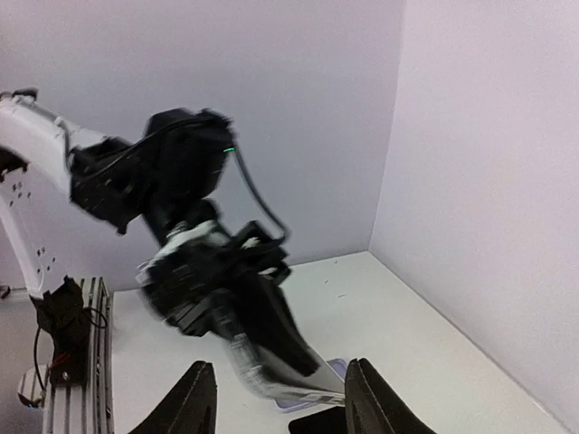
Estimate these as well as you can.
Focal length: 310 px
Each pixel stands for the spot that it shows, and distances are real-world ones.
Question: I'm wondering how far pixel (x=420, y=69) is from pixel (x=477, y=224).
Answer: Approximately 39.4 centimetres.

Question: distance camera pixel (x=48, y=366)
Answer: Approximately 40.1 centimetres.

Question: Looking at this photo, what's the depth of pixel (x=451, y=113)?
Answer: Approximately 59.5 centimetres.

